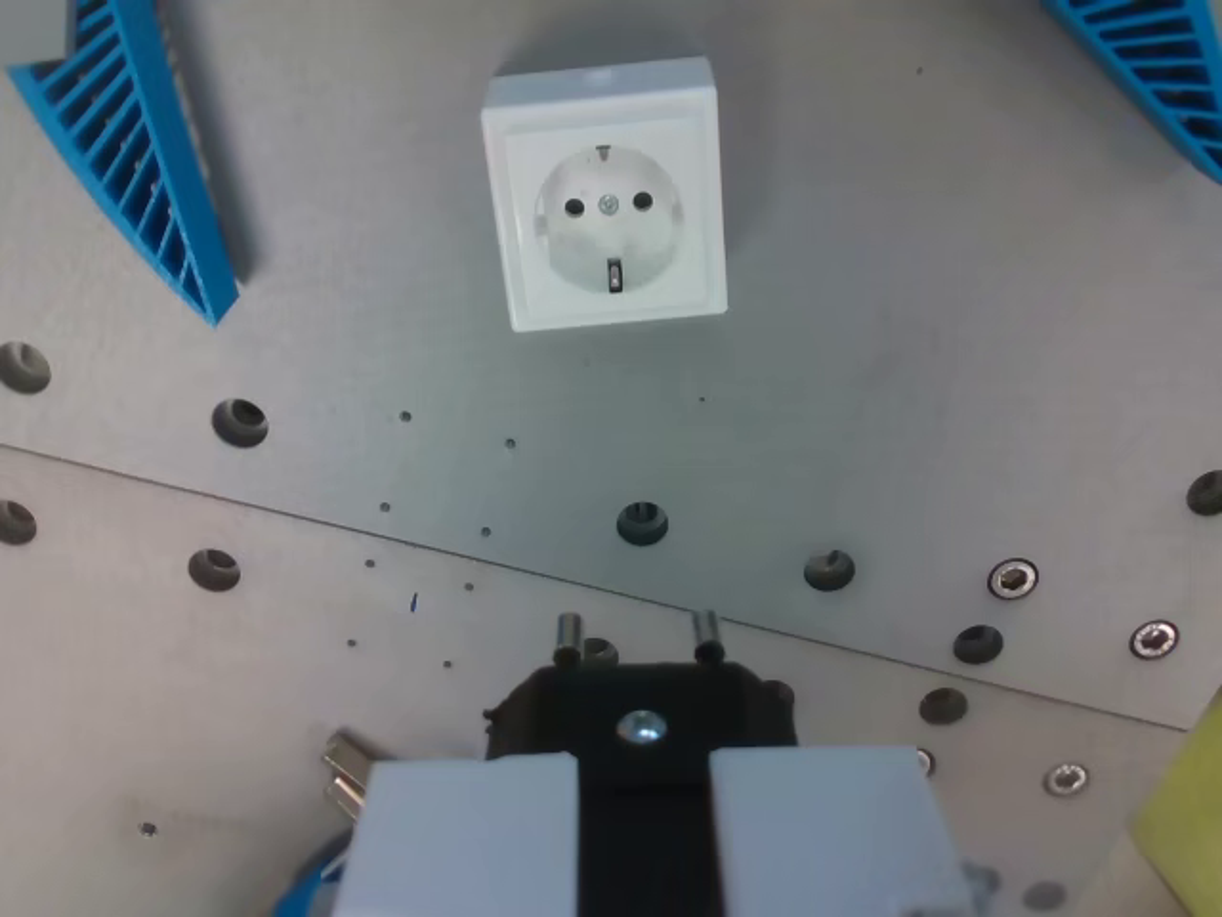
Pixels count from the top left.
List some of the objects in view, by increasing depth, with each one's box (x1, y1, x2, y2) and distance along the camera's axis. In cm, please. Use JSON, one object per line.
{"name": "white power socket", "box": [483, 57, 727, 331], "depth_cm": 31.7}
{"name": "blue plastic bracket", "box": [11, 0, 239, 325], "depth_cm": 32.0}

